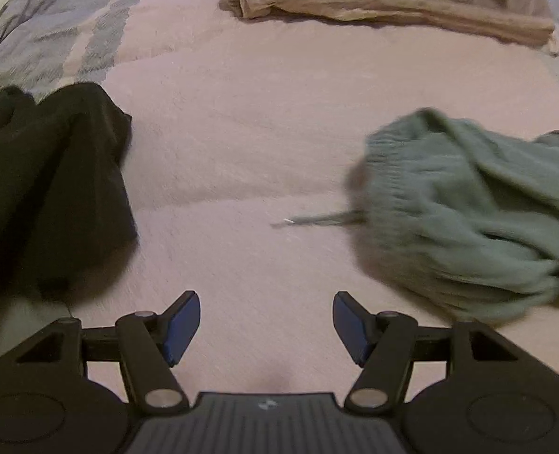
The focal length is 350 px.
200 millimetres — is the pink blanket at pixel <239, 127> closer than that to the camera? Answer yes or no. No.
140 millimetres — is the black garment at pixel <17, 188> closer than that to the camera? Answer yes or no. No.
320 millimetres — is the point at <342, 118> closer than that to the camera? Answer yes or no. No.
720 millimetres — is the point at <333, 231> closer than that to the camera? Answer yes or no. Yes.
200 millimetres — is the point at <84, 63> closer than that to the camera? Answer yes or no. No.
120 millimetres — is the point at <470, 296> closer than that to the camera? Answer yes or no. No.
